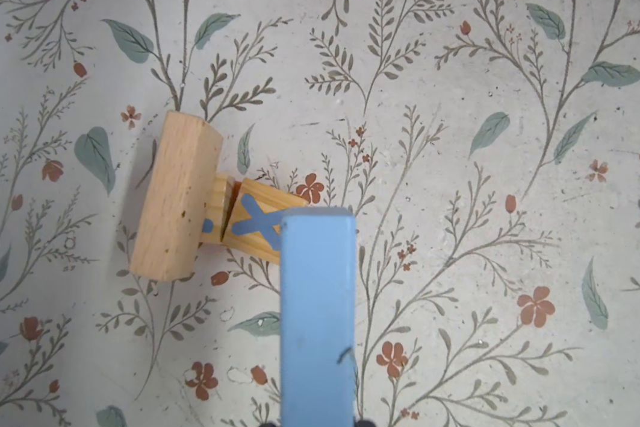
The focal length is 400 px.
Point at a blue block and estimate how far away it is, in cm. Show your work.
Position in the image: (316, 279)
Endpoints: (281, 367), (355, 367)
Size in the image = 355 - 281 = 74 px
Physical size ≈ 1.5 cm
Distance = focal length · physical size / size in the image = 400 · 1.5 / 74 = 8.1 cm
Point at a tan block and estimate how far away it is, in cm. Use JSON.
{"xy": [248, 243], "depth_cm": 17.8}
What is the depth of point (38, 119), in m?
0.22
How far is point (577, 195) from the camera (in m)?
0.20
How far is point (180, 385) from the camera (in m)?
0.20
